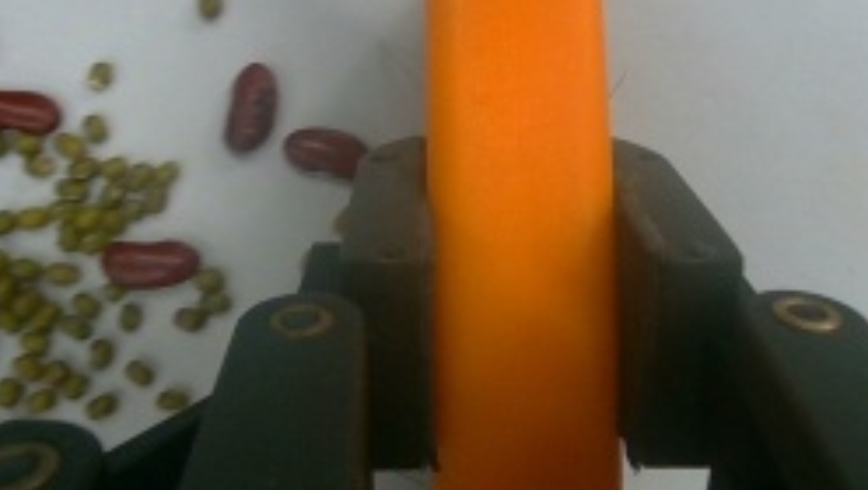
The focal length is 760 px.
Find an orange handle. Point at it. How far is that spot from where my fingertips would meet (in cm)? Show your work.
Where the fingertips would meet: at (510, 253), depth: about 11.2 cm
Orange handle: at (516, 117), depth: about 7.9 cm
Forward = object depth - fingertip depth = 7.9 - 11.2 = -3.3 cm
Right of the fingertips: about -0.2 cm
Down from the fingertips: about -1.6 cm
Distance = sqrt(forward^2 + right^2 + down^2) = sqrt((-3.3)^2 + (-0.2)^2 + (-1.6)^2) = 3.7 cm
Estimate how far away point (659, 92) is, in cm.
16.7
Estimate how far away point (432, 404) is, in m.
0.08
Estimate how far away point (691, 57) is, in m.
0.17
